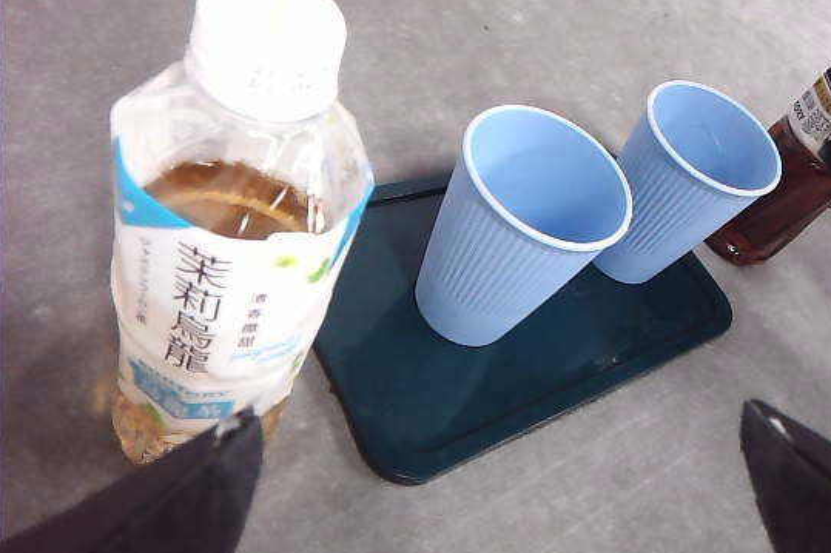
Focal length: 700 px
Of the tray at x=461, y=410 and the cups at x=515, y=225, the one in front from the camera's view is the cups.
